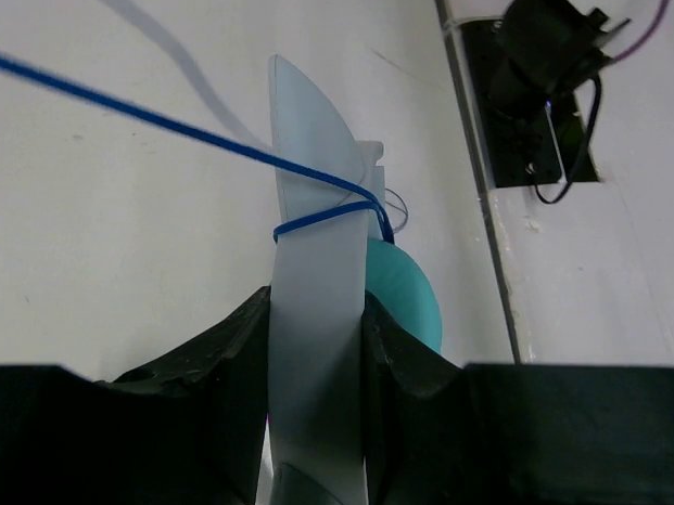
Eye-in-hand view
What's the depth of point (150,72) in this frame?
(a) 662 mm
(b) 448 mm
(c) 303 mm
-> b
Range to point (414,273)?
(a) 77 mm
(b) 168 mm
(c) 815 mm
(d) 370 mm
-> b
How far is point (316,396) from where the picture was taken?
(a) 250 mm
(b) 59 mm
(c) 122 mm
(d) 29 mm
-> c
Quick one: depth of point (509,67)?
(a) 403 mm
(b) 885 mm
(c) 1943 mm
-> a
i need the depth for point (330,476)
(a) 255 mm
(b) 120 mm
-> b
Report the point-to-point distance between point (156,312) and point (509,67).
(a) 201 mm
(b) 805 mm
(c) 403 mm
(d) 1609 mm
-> c
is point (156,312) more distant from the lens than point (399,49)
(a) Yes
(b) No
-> b
